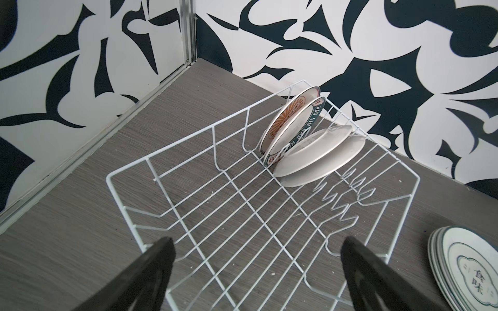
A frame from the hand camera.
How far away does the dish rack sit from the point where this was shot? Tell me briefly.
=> 33.5 cm, roughly.
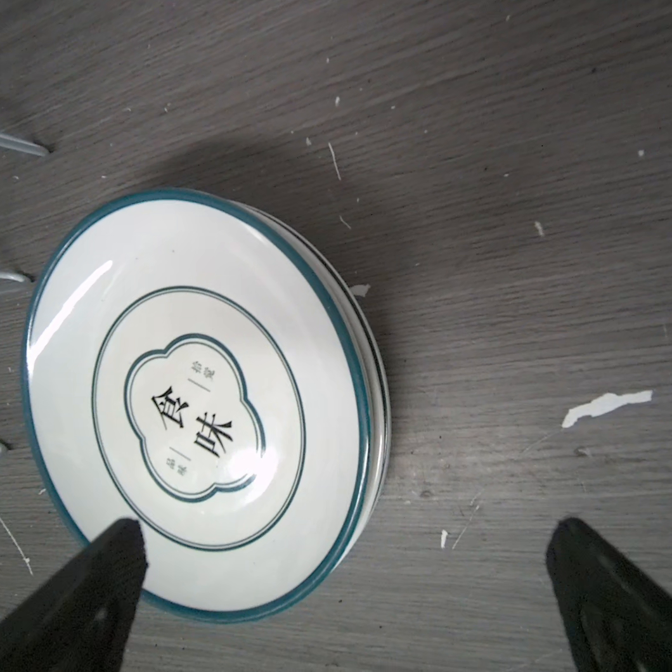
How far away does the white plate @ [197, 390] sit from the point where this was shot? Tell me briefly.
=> 18.7 cm, roughly.
